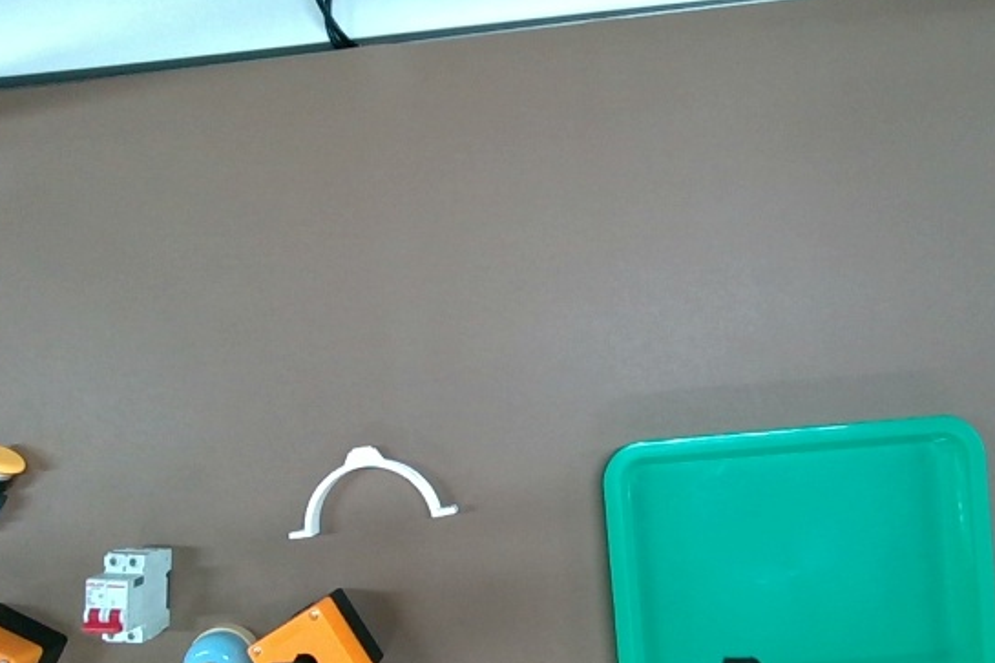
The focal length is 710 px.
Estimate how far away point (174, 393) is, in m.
0.648
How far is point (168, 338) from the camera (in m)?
0.647
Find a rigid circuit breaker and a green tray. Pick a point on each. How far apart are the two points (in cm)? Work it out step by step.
Rigid circuit breaker: at (125, 612), depth: about 58.4 cm
Green tray: at (822, 550), depth: about 63.7 cm
Difference in the image plane: about 60.2 cm
Depth difference = 63.7 - 58.4 = 5.3 cm
Straight-line distance = sqrt(difference in the image plane^2 + depth difference^2) = sqrt(60.2^2 + 5.3^2) = 60.4 cm
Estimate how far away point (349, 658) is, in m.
0.582
